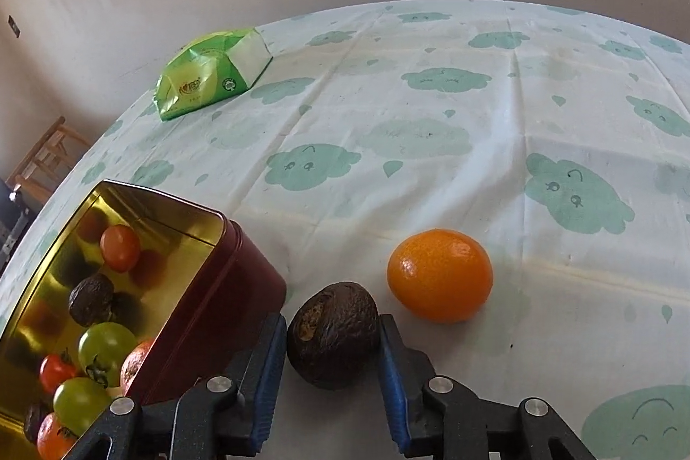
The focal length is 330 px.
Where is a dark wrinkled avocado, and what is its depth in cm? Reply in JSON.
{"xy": [333, 334], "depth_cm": 9.8}
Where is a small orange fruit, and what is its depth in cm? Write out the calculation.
Position in the image: (439, 272)
Edges: (407, 308), (475, 240)
Size in the image = sqrt((475 - 407)**2 + (308 - 240)**2) = 96 px
Real size ~ 3.4 cm
Depth = focal length * real size / size in the image = 330 * 3.4 / 96 = 11.7 cm
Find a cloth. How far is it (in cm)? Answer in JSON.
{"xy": [587, 145], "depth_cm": 14.5}
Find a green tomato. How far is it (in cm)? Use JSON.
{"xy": [106, 344], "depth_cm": 13.4}
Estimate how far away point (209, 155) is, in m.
0.26
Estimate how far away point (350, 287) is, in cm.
10.8
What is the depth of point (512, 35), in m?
0.24
